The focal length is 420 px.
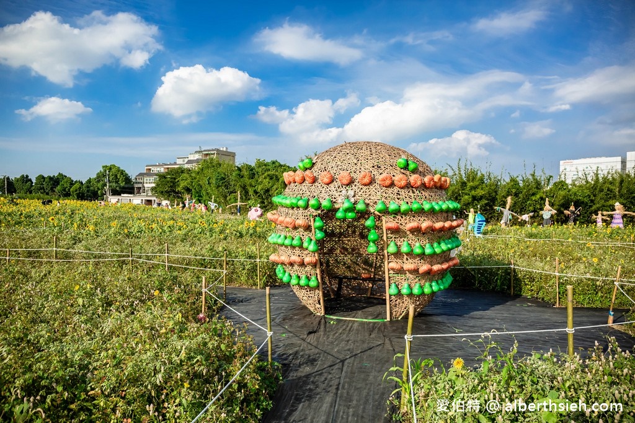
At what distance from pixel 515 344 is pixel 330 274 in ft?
16.3

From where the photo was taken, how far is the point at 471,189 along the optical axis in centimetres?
2395

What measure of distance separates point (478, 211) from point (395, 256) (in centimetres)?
1744

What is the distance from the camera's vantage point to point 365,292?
29.7 feet

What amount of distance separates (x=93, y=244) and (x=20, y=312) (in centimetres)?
592

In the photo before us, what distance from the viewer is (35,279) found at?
795 cm

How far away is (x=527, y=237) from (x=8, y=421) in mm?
15827

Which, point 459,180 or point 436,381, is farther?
point 459,180

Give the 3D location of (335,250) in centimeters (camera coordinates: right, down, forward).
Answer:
(38, 81, 870)

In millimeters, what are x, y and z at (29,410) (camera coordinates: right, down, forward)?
(-2284, 1579, 3330)

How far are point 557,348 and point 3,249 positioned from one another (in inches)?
464

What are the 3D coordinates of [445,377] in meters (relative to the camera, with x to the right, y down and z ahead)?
(1.25, 1.62, 4.09)

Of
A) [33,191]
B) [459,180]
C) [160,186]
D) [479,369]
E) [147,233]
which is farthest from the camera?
[33,191]

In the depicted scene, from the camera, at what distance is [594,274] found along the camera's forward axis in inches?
331

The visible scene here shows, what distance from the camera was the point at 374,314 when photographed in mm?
7383

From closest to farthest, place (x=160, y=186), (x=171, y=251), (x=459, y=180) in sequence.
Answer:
1. (x=171, y=251)
2. (x=459, y=180)
3. (x=160, y=186)

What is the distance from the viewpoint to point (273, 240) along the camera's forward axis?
23.5ft

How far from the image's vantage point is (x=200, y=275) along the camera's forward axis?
30.1 ft

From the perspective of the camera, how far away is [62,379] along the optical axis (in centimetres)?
377

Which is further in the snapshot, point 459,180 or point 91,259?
point 459,180

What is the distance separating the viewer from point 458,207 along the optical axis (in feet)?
22.6

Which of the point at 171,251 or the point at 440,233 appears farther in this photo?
the point at 171,251

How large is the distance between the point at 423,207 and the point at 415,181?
0.44 m
